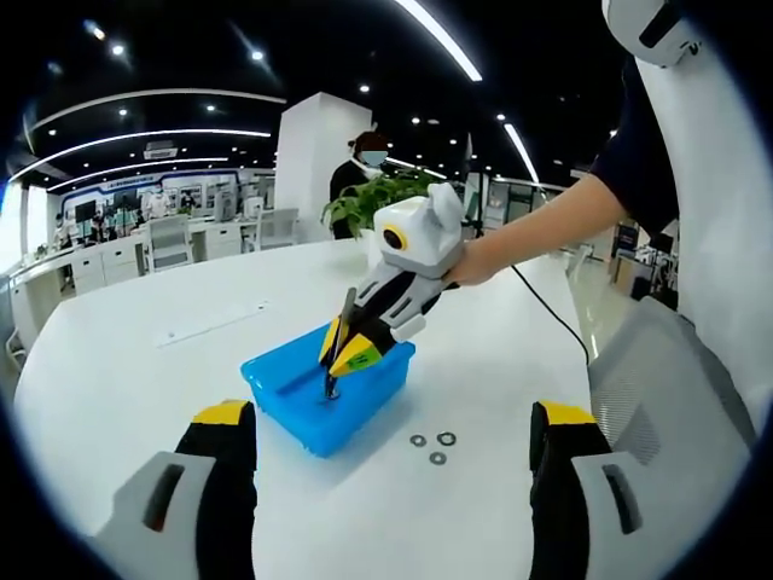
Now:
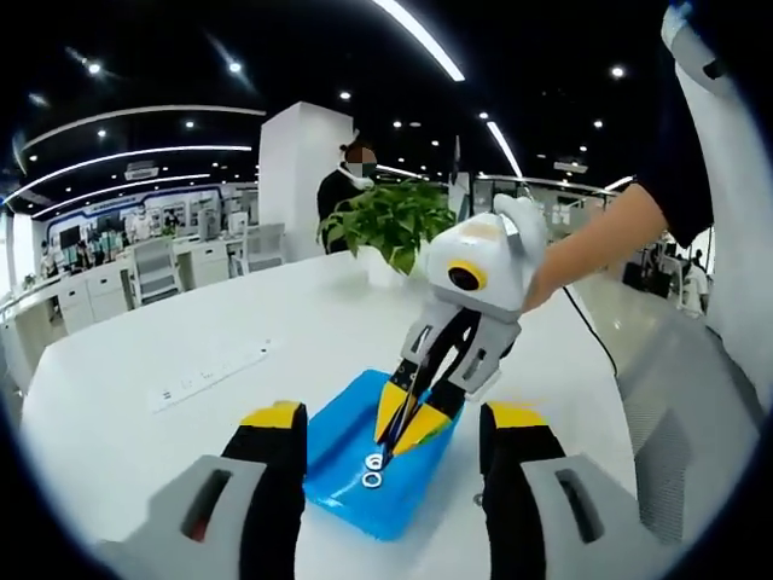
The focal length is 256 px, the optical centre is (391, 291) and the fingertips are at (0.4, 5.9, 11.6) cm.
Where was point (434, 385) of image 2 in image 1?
[370, 322]
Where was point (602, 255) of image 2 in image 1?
[546, 241]
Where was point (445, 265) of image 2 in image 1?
[381, 229]
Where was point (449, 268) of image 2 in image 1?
[383, 231]
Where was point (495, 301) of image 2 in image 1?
[416, 258]
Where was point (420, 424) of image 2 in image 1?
[352, 348]
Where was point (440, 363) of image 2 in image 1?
[381, 309]
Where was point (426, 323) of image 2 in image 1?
[375, 280]
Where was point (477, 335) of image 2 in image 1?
[409, 288]
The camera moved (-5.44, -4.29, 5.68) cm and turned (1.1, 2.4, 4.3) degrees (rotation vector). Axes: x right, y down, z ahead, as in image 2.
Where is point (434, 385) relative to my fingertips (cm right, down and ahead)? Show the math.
In image 1: (370, 322)
Lens distortion: small
With the camera's turn undone = (370, 322) rotated by (-1.1, -2.4, -4.3) degrees = (362, 329)
Shift in x = 362 - 434 = -72 px
Pixels from centre = 362 - 391 = -29 px
Depth = (focal length × move right - pixels from centre × move ahead) / shift = (256 × (-5.44) - (-29) × 5.68) / (-72) = (-1392.64 - (-164.72)) / (-72) = -1227.92 / (-72) = 17.1 cm
Right of the camera ≈ 3.0 cm
Down from the camera ≈ 6.7 cm
From the fingertips = (right, down, depth) - fingertips = (3.0, 6.7, 17.1) - (0.4, 5.9, 11.6) = (2.6, 0.8, 5.5) cm
Between the fingers? no
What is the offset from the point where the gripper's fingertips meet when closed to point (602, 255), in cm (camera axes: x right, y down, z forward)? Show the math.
In image 1: (546, 241)
Lens distortion: too large to triangulate
Depth by eye ≈ 19.0 cm
Right of the camera ≈ 21.1 cm
Down from the camera ≈ -3.6 cm
From the fingertips = (right, down, depth) - fingertips = (21.1, -3.6, 19.0) - (0.4, 5.9, 11.6) = (20.7, -9.5, 7.4) cm
Between the fingers? no
